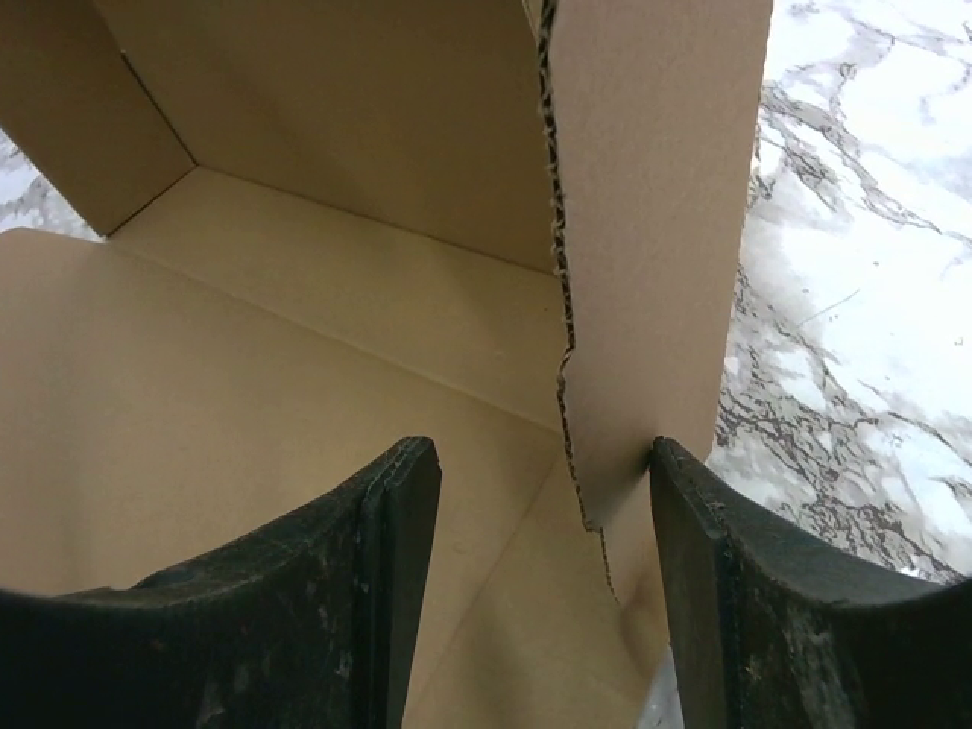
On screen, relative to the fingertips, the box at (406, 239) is higher.
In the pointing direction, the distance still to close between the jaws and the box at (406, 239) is 15.0 cm.
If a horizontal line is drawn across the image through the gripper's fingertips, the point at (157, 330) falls above it.
